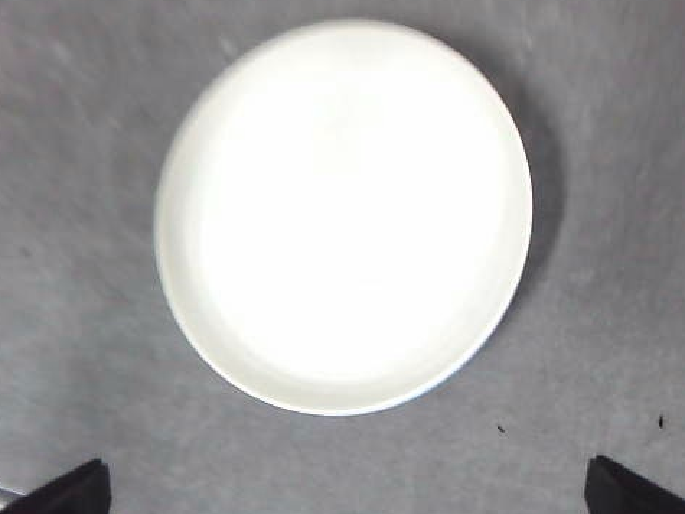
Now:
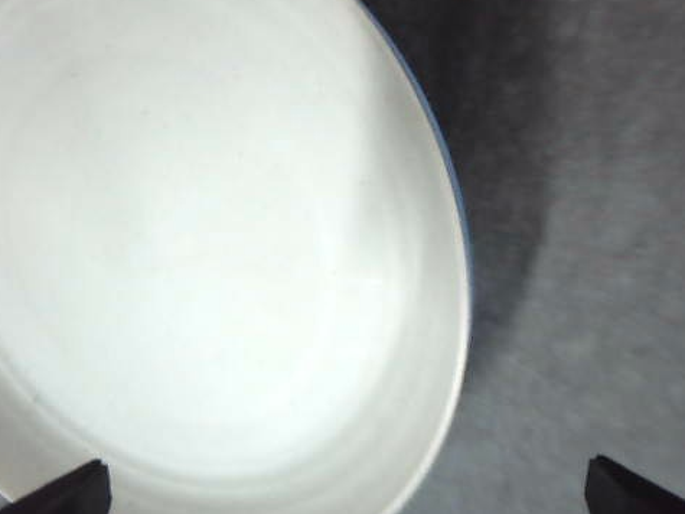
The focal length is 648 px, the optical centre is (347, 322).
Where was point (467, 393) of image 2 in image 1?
[520, 304]
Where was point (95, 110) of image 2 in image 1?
[317, 143]
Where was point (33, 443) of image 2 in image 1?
[224, 348]
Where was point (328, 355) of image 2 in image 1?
[434, 280]
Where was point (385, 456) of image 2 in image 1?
[472, 326]
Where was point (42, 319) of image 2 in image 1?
[249, 267]
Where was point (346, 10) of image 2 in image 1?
[470, 82]
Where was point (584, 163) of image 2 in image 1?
[584, 167]
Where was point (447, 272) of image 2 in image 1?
[515, 206]
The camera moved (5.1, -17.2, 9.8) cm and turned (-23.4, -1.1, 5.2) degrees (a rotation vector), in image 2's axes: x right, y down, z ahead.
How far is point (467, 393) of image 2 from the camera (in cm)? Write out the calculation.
Same point in image 1: (520, 304)
Lens distortion: small
With the camera's turn undone = (520, 304) rotated by (23.4, 1.1, -5.2) degrees = (538, 0)
Parallax in y = 0 − 393 = -393 px
Pixels from centre = 0 − 322 = -322 px
Depth = (focal length × move down − pixels from centre × move ahead) ÷ parallax = (648 × (-17.2) − (-322) × 9.8) ÷ (-393) = (-11145.6 − (-3155.6)) ÷ (-393) = -7990 ÷ (-393) = 20.3 cm
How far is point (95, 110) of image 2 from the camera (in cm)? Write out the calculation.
Same point in image 1: (317, 143)
Lens distortion: small
With the camera's turn undone = (317, 143) rotated by (23.4, 1.1, -5.2) degrees = (290, -195)
Parallax in y = -195 − 110 = -305 px
Pixels from centre = -195 − 322 = -517 px
Depth = (focal length × move down − pixels from centre × move ahead) ÷ parallax = (648 × (-17.2) − (-517) × 9.8) ÷ (-305) = (-11145.6 − (-5066.6)) ÷ (-305) = -6079 ÷ (-305) = 19.9 cm
